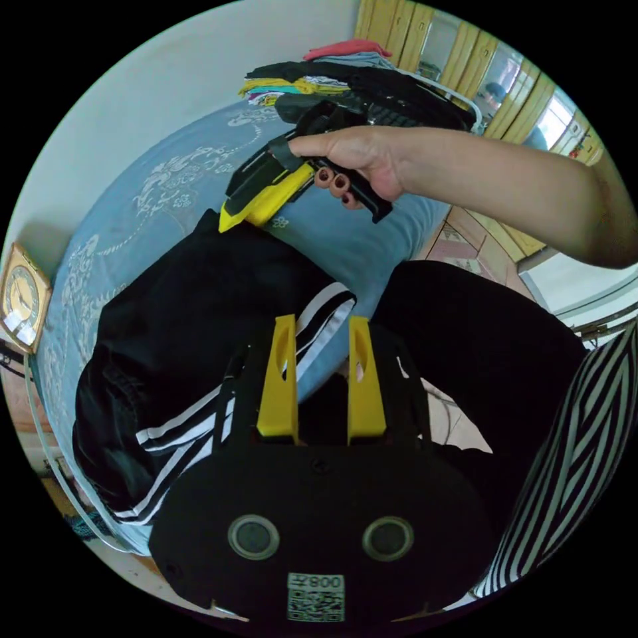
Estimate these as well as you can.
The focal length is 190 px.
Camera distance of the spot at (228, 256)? 0.203 m
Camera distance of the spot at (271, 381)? 0.079 m
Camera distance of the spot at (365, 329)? 0.107 m
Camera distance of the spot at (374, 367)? 0.086 m
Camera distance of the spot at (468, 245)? 1.034 m
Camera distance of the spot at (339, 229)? 0.254 m
